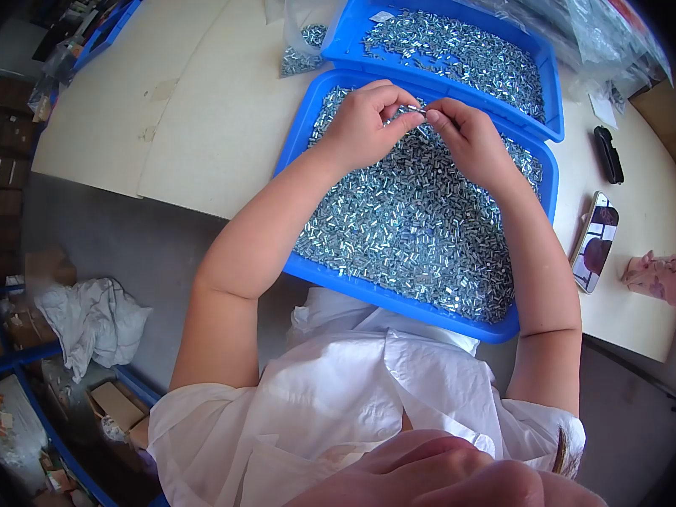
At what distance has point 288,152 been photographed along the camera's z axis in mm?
318

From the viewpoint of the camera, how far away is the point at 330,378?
221 mm

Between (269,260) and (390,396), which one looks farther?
(269,260)

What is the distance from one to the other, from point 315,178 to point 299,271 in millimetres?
131

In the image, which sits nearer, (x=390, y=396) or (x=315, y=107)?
(x=390, y=396)

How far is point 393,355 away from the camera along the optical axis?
265mm

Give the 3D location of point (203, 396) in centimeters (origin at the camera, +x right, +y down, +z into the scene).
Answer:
(-10.7, 11.5, 16.6)

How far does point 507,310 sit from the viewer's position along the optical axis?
0.300 m

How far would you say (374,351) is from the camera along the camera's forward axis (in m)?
0.271

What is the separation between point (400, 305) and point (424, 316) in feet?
0.115

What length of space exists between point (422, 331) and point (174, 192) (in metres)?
0.489

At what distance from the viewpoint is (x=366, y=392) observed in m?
0.218

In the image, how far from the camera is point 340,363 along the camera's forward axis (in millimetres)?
243

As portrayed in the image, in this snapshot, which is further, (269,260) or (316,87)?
(316,87)

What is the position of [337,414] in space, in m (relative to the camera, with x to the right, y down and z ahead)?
(0.001, 0.139, 0.196)

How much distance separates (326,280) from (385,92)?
0.230 metres

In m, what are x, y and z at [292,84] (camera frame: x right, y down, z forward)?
(-0.070, -0.277, 0.357)

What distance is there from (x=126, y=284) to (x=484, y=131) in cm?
199.0

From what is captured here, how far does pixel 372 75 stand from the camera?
0.310 meters

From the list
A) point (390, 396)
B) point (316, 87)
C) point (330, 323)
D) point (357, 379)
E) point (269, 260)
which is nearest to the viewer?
point (390, 396)

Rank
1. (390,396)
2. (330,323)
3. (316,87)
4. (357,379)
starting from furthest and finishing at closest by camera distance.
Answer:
(330,323)
(316,87)
(357,379)
(390,396)

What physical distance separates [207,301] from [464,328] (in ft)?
1.036

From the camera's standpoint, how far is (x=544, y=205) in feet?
0.910
